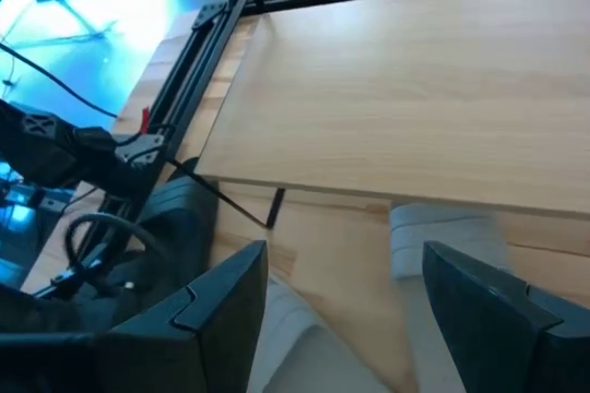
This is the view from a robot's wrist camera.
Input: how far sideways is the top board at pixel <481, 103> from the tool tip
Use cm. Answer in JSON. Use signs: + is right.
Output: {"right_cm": 10.1}
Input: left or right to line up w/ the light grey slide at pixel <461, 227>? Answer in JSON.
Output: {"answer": "right"}
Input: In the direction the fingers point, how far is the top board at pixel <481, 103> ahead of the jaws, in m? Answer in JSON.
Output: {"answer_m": 0.159}
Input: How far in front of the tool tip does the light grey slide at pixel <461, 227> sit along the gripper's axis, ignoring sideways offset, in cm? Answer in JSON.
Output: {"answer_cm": 21.5}
